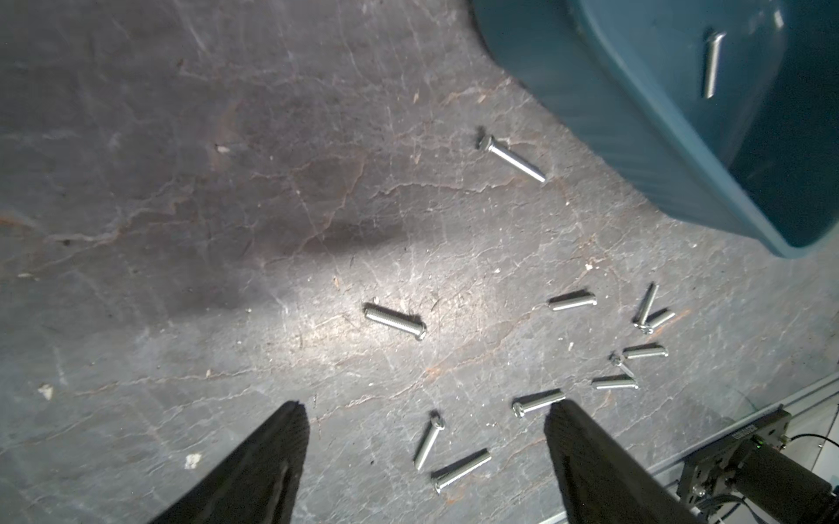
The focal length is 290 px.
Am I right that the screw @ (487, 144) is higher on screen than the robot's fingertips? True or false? true
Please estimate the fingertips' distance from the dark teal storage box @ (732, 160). about 10.4 in
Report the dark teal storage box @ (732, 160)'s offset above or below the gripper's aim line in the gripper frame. 2.0 in up
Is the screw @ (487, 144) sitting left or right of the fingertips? right
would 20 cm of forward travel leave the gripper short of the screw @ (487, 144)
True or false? false
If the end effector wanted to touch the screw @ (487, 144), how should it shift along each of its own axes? 1.2 in right; 2.7 in up; 3.2 in forward
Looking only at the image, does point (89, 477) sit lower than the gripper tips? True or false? true
